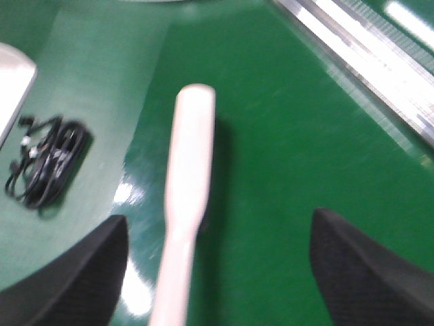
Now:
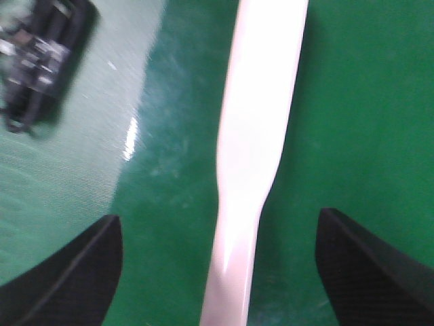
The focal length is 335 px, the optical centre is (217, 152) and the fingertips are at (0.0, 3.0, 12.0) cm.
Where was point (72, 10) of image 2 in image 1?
[76, 133]
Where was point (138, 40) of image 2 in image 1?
[118, 149]
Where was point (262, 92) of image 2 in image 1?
[191, 158]
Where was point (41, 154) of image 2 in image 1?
[47, 229]
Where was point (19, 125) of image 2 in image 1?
[37, 204]
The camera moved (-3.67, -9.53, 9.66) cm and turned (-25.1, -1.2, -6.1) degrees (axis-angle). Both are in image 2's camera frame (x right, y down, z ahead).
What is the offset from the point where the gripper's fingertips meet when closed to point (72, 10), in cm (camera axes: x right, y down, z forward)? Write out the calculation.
Same point in image 1: (76, 133)
Lens distortion: small
Corrected for the turn = (76, 133) rotated by (25.1, 1.2, 6.1) degrees = (76, -45)
Shift in y = -45 - 10 = -55 px
Pixels from centre = -45 - 152 = -197 px
Depth = (focal length · move down - pixels from centre · move ahead) / shift = (335 · (-9.53) - (-197) · 9.66) / (-55) = (-3192.55 - (-1903.02)) / (-55) = -1289.53 / (-55) = 23.4 cm
Right of the camera = (x - centre x) · depth / focal length = (72 - 217) · 23.4 / 335 = -10.1 cm
Down from the camera = (y - centre y) · depth / focal length = (10 - 152) · 23.4 / 335 = -9.9 cm
From the fingertips = (right, down, depth) - fingertips = (-10.1, -9.9, 23.4) - (0.0, 3.0, 12.0) = (-10.1, -12.9, 11.4) cm
Would closing now pinch that exact spot? no
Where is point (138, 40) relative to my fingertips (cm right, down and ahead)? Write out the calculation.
Same point in image 1: (118, 149)
Lens distortion: small
Corrected for the turn = (118, 149) rotated by (25.1, 1.2, 6.1) degrees = (124, -20)
Shift in y = -20 - 40 = -60 px
Pixels from centre = -20 - 152 = -172 px
Depth = (focal length · move down - pixels from centre · move ahead) / shift = (335 · (-9.53) - (-172) · 9.66) / (-60) = (-3192.55 - (-1661.52)) / (-60) = -1531.03 / (-60) = 25.5 cm
Right of the camera = (x - centre x) · depth / focal length = (138 - 217) · 25.5 / 335 = -6.0 cm
Down from the camera = (y - centre y) · depth / focal length = (40 - 152) · 25.5 / 335 = -8.5 cm
From the fingertips = (right, down, depth) - fingertips = (-6.0, -8.5, 25.5) - (0.0, 3.0, 12.0) = (-6.0, -11.5, 13.5) cm
Would closing now pinch that exact spot? no
